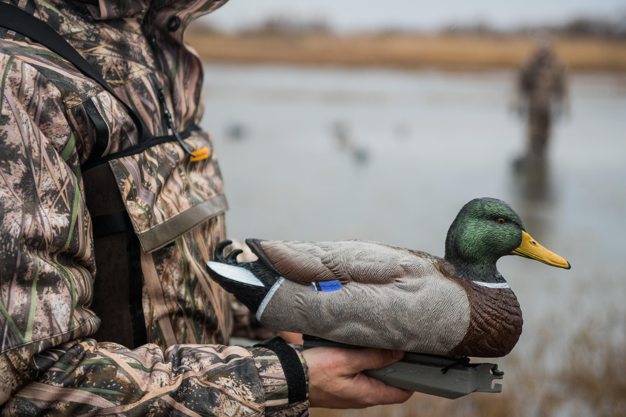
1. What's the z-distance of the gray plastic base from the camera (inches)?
Approx. 22.9 in
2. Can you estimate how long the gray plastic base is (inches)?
Approx. 8.7 in
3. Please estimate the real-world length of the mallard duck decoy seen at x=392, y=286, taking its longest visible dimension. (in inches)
Approx. 14.8 in
